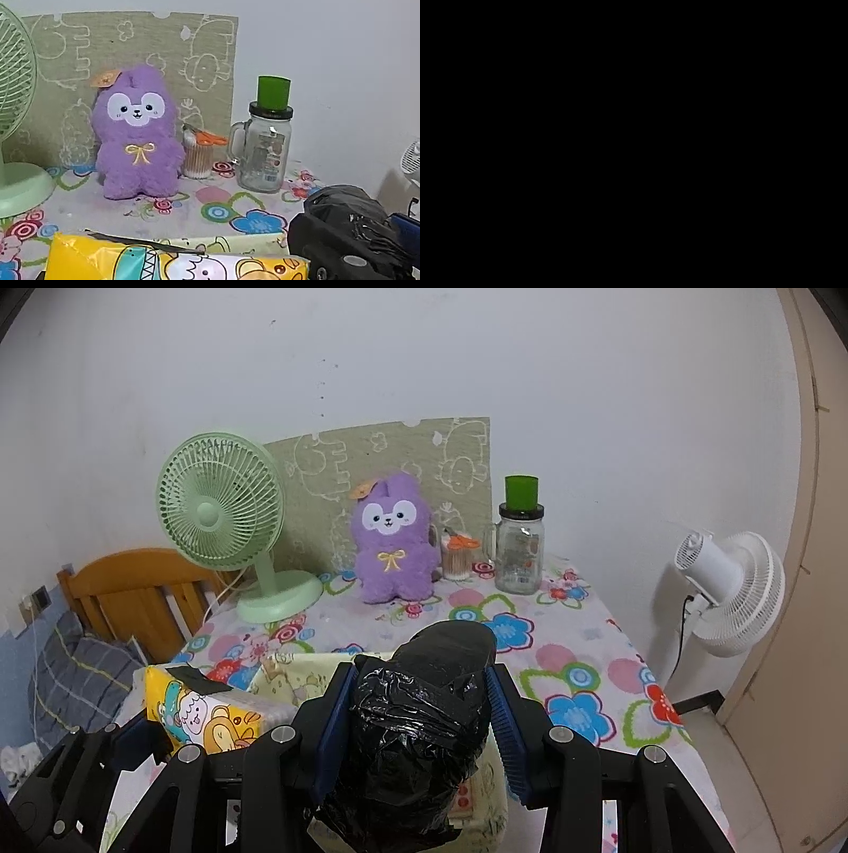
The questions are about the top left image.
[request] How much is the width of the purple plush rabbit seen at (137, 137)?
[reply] Around 0.128 m
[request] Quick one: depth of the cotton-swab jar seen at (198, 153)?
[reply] Around 0.575 m
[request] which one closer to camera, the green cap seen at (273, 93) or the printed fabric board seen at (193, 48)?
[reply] The green cap
